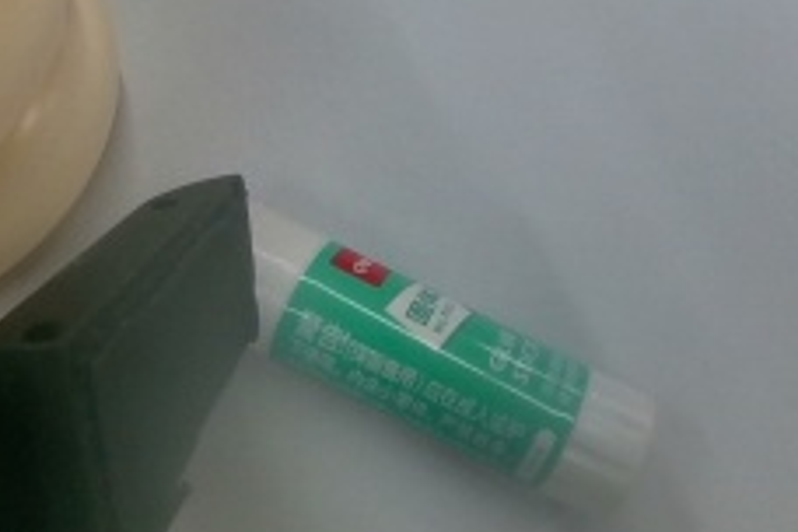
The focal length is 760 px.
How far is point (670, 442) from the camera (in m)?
0.162
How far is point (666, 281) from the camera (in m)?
0.177
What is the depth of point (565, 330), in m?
0.168
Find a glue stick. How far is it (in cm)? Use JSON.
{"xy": [547, 418], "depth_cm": 13.6}
